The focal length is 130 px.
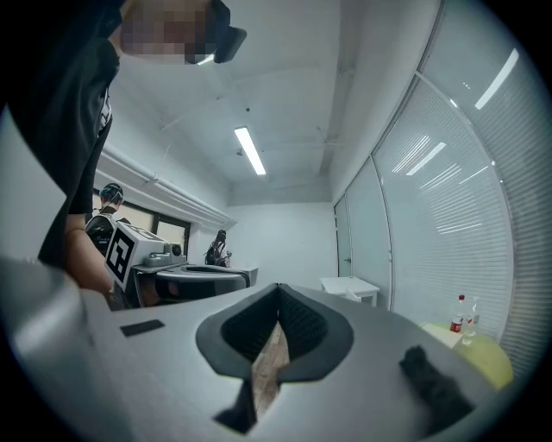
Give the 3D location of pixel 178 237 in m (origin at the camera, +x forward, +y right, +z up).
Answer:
(2.670, -2.376, -0.438)

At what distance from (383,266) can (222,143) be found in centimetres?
367.5

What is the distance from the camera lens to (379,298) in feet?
3.946

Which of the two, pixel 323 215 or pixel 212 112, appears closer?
pixel 212 112

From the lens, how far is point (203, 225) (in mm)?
3081

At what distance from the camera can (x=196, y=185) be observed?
2.740 m

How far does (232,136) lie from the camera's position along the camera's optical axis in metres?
2.449

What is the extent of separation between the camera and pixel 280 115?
6.620 ft

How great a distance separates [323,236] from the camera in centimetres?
335.7

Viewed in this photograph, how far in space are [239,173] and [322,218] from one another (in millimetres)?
2764

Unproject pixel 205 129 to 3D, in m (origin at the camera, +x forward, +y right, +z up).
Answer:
(2.163, -1.469, 1.868)

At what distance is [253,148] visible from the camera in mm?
2066

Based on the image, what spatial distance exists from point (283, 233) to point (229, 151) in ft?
8.324

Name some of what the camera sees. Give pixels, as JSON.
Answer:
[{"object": "bottle", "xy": [459, 312]}]

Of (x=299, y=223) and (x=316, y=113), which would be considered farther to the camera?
(x=299, y=223)

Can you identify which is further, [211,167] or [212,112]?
[211,167]

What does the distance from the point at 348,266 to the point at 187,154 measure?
166.13 inches

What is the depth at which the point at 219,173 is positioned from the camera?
3.602m
